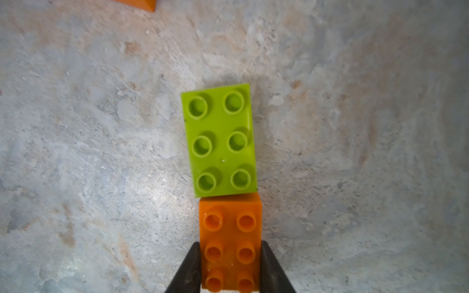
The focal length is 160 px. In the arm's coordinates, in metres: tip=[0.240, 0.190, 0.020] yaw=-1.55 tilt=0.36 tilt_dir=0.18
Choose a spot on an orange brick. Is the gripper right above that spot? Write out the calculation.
Orange brick: at (229, 228)
Where the gripper would land: (228, 249)
Gap right in the picture ≈ 0.001 m
Gap up in the picture ≈ 0.018 m
Picture right, in the arm's axes = (cos(yaw), sin(yaw)) = (cos(-1.55), sin(-1.55)) = (0.021, -1.000)
Picture up, in the arm's axes = (-sin(yaw), cos(yaw)) = (1.000, 0.021)
Move = gap right × picture right + gap up × picture up = 0.001 × (0.021, -1.000) + 0.018 × (1.000, 0.021) = (0.018, -0.001) m
Target = tip + move = (0.240, 0.190) + (0.018, -0.001) = (0.258, 0.189) m
Distance to move = √(0.018² + (-0.001)²) = 0.018 m
Lined up (within 0.02 m)? 0.018 < 0.02, so yes
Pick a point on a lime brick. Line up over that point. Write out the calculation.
Lime brick: at (219, 139)
Where the gripper would land: (228, 249)
Gap right in the picture ≈ -0.004 m
Gap up in the picture ≈ 0.059 m
Picture right, in the arm's axes = (cos(yaw), sin(yaw)) = (cos(-1.55), sin(-1.55)) = (0.021, -1.000)
Picture up, in the arm's axes = (-sin(yaw), cos(yaw)) = (1.000, 0.021)
Move = gap right × picture right + gap up × picture up = -0.004 × (0.021, -1.000) + 0.059 × (1.000, 0.021) = (0.059, 0.005) m
Target = tip + move = (0.240, 0.190) + (0.059, 0.005) = (0.299, 0.195) m
Distance to move = √(0.059² + 0.005²) = 0.059 m
Lined up before the move (within 0.02 m)? 0.059 ≥ 0.02, so no
